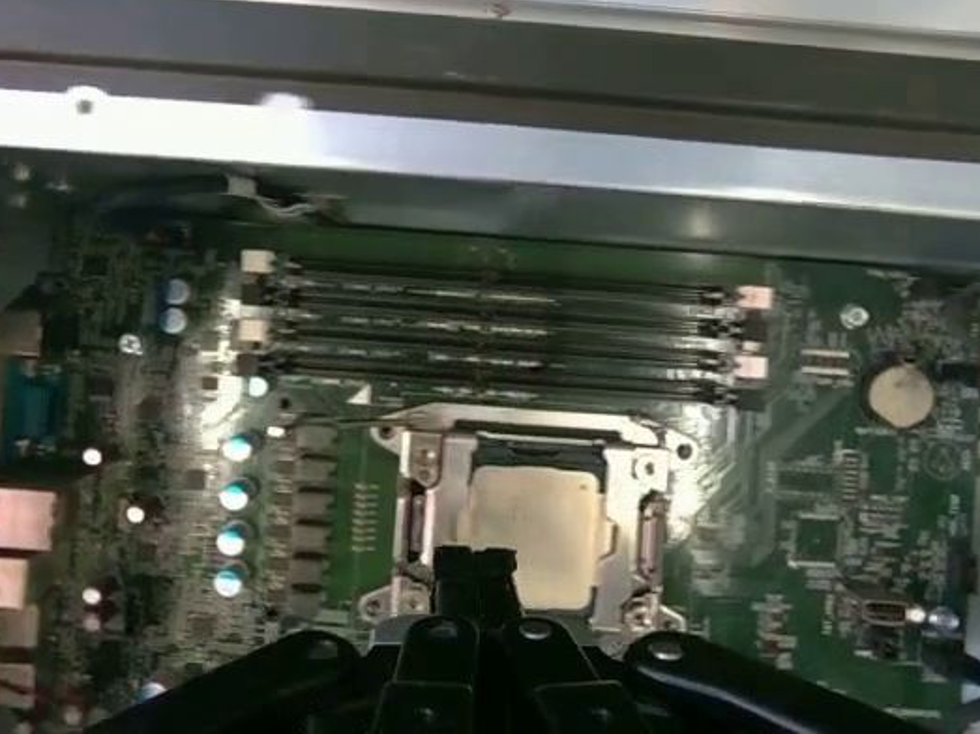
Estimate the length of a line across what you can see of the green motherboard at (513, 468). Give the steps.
True span ≈ 27.8 cm
Edge pixels: (99, 465), (972, 473)
Apparent span = √((972 - 99)² + (473 - 465)²) = 873 px
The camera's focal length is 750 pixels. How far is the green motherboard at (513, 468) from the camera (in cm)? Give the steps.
Distance = focal length · true span / apparent span = 750 · 27.8 / 873 = 23.9 cm
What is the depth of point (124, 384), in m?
0.23
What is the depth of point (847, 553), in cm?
23.5
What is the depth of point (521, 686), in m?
0.10
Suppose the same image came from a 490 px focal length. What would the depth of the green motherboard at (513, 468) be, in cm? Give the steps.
Distance = focal length · true span / apparent span = 490 · 27.8 / 873 = 15.6 cm
